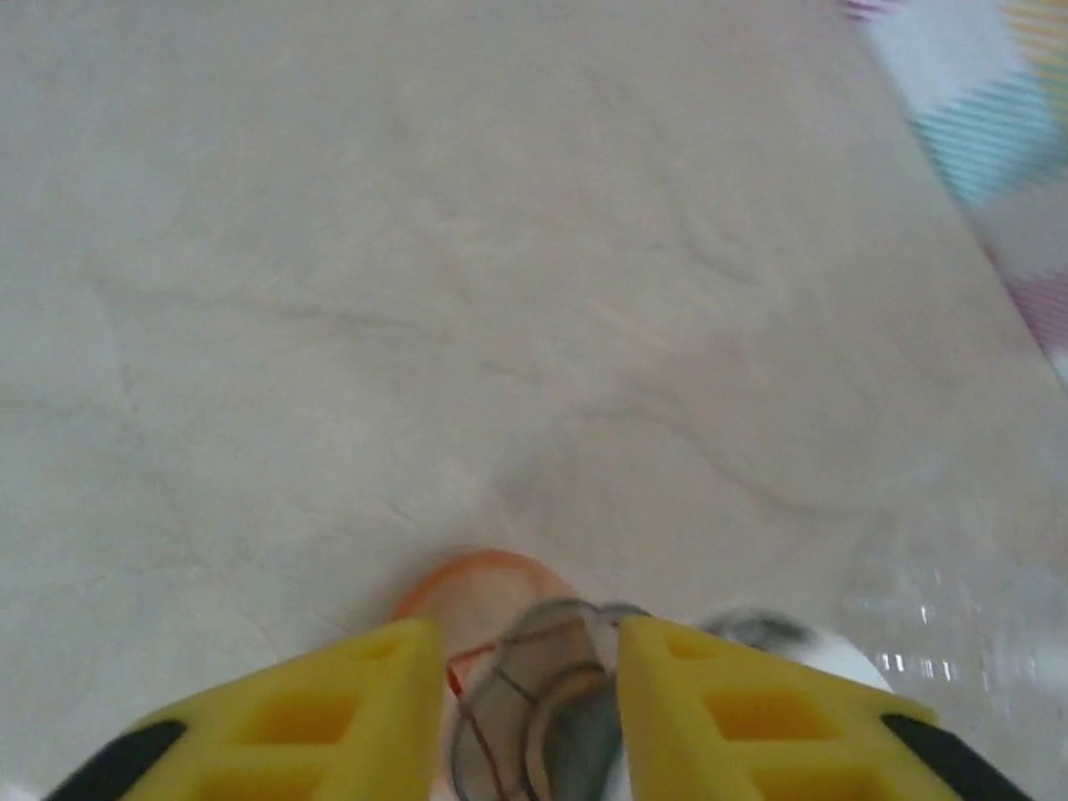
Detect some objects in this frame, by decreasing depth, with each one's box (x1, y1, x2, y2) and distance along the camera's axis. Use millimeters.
clear plastic container: [838, 527, 1068, 801], 493 mm
colorful checkered cloth: [839, 0, 1068, 385], 474 mm

